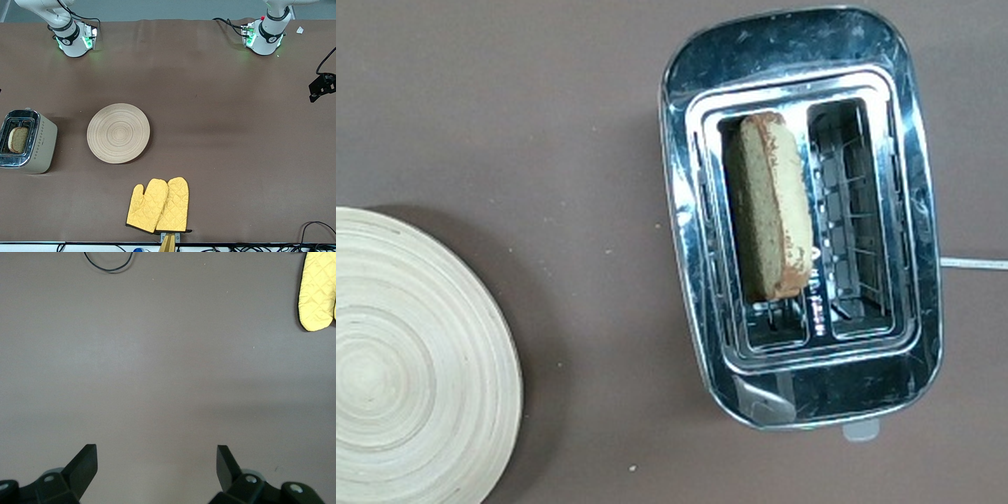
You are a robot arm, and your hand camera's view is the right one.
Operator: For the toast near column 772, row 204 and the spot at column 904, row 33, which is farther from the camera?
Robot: the spot at column 904, row 33
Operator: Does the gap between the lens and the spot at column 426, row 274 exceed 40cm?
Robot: yes
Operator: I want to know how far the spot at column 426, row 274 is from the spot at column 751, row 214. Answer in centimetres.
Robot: approximately 30.5cm
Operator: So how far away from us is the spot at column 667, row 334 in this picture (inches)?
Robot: approximately 23.1in
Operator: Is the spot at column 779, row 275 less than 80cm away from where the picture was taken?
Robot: yes
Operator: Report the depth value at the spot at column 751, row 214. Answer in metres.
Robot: approximately 0.403m
